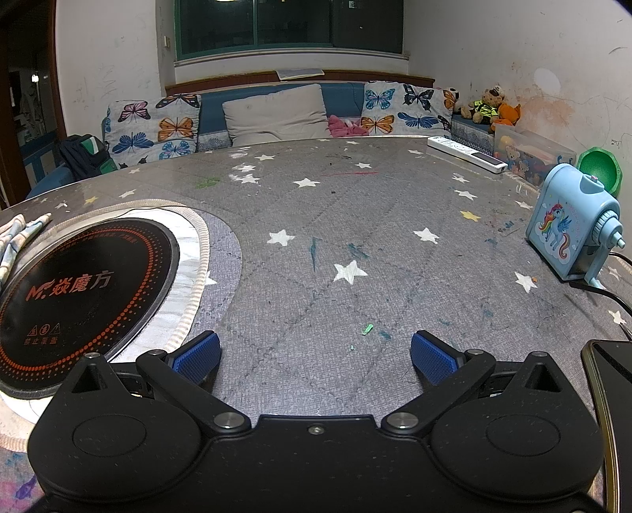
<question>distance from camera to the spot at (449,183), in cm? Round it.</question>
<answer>35 cm</answer>
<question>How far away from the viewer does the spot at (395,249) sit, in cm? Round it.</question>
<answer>23 cm</answer>
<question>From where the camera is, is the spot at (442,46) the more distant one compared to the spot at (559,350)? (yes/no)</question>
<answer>yes</answer>
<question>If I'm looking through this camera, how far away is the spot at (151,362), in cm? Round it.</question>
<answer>8 cm</answer>
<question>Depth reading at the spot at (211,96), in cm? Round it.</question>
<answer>147 cm</answer>
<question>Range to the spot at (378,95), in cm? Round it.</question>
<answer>163 cm</answer>
